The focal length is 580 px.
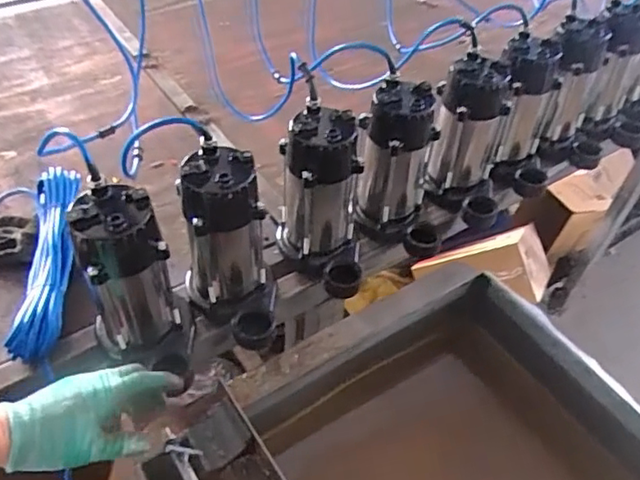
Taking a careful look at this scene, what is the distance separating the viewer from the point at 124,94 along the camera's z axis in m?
1.153

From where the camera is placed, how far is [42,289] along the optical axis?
75.4 cm

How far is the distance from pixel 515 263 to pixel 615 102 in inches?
19.68

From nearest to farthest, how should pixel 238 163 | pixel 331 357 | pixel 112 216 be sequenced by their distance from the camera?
1. pixel 112 216
2. pixel 238 163
3. pixel 331 357

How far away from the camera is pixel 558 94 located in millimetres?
955

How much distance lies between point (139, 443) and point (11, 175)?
0.596 meters

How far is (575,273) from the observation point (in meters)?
1.656

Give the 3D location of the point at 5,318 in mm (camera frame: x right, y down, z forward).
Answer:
(-418, 104, 770)

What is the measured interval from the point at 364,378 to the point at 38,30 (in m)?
0.961

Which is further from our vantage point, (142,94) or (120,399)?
(142,94)

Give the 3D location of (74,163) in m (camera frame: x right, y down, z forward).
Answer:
(-0.402, -0.126, 0.949)

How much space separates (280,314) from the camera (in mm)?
828

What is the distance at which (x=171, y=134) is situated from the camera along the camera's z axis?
1.053 meters

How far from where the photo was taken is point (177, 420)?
679 millimetres

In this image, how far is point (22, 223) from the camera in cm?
86.7

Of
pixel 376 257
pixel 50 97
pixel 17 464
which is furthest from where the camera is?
pixel 50 97

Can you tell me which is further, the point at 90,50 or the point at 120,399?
the point at 90,50

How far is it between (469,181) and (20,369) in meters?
0.713

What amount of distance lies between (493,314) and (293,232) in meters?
0.323

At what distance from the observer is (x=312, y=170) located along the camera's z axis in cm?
73.0

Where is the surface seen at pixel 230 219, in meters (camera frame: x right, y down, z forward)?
(-0.102, -0.023, 0.658)

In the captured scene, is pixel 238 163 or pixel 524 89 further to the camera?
pixel 524 89

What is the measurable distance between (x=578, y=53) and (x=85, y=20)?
0.991 metres
